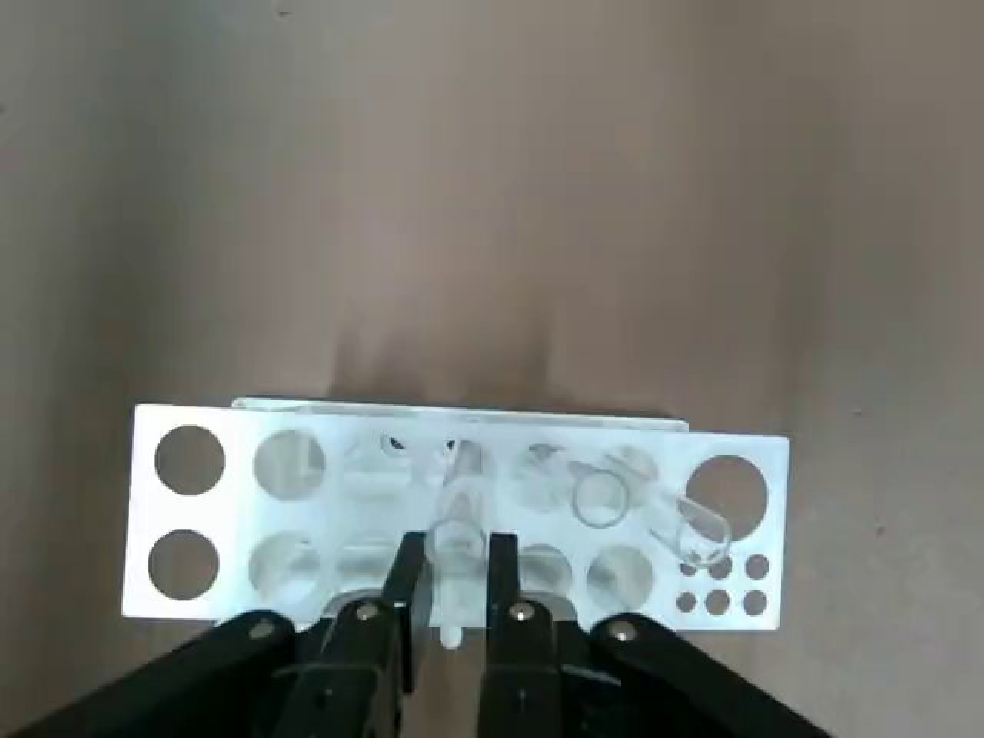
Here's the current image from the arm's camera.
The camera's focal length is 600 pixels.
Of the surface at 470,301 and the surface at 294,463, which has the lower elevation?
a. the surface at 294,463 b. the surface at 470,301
b
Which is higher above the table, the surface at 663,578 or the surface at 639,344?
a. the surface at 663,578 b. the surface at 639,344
a
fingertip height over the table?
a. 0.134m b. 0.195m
a
